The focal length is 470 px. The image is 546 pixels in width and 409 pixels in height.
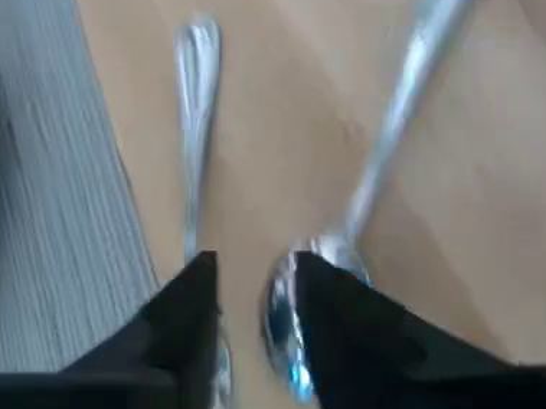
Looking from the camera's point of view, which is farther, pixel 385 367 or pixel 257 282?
pixel 257 282

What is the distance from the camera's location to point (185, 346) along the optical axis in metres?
0.063

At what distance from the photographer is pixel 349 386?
0.254 feet

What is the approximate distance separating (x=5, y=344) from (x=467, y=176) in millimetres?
226

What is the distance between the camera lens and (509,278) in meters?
0.151

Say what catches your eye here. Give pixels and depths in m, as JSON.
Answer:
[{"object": "fork", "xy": [193, 123], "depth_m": 0.196}, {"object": "spoon", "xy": [392, 123], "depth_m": 0.167}]

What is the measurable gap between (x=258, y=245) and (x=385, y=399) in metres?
0.118

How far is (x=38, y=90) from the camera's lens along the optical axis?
233 mm

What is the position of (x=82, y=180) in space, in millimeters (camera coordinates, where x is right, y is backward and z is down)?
(-91, -216, -11)

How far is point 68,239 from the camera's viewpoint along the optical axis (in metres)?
0.217

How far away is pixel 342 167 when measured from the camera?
0.565 ft

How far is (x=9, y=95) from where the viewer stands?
0.241 meters

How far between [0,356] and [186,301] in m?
0.206

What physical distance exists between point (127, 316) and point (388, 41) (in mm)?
152

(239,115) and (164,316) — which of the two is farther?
(239,115)

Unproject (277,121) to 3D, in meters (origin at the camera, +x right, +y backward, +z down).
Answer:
(0.001, -0.182, -0.032)

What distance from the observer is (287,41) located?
184 millimetres

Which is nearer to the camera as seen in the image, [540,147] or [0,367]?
[540,147]
